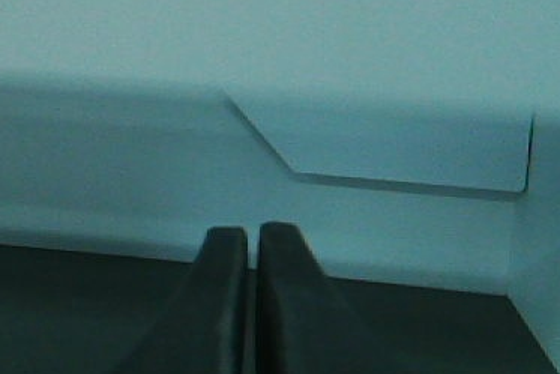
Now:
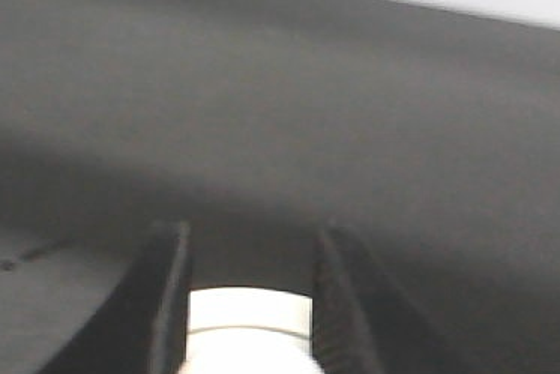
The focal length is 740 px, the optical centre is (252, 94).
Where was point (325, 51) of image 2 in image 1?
[133, 313]
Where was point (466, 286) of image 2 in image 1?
out of view
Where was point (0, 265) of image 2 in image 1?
out of view
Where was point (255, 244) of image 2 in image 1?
out of view
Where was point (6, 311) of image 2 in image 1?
out of view
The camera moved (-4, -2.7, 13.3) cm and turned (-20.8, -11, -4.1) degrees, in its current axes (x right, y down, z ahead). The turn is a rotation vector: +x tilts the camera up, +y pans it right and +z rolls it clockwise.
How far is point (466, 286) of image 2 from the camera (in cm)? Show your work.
Match in image 1: out of view, so can't triangulate
Estimated depth ≈ 39.4 cm
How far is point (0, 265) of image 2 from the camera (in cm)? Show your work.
Match in image 1: out of view, so can't triangulate
Estimated depth ≈ 37.9 cm
